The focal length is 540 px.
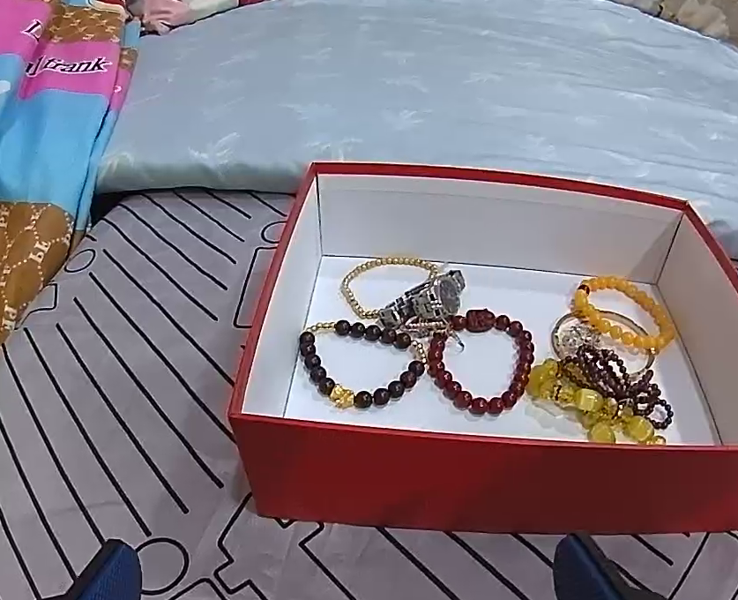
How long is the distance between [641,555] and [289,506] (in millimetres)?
147

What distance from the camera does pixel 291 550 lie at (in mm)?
191

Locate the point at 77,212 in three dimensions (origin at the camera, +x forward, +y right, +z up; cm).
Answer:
(37.3, -22.3, 7.5)

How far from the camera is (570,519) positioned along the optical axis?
186 mm

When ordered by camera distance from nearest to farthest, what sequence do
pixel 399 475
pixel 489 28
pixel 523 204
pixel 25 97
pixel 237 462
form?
pixel 399 475, pixel 237 462, pixel 523 204, pixel 25 97, pixel 489 28

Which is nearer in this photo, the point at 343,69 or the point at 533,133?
the point at 533,133

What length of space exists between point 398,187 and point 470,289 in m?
0.071

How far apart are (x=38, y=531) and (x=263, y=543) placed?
102 millimetres

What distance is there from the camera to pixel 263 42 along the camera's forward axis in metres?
0.620

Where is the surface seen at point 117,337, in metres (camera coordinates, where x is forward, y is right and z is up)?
(0.278, -0.139, -0.018)

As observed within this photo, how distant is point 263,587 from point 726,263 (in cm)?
27.3

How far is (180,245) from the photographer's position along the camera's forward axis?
1.137ft

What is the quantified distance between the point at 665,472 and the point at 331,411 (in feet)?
0.479

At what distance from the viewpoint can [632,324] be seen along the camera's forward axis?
11.50 inches

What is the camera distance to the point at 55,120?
15.37 inches

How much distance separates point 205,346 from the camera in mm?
274

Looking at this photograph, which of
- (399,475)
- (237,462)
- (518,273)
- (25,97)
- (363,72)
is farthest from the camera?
(363,72)

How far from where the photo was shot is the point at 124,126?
428 millimetres

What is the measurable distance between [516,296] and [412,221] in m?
0.075

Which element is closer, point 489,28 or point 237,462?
point 237,462

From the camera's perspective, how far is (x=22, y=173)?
35.7 cm

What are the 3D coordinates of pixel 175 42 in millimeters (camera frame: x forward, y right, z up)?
(657, -258, 365)

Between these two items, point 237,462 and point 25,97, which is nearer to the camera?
point 237,462
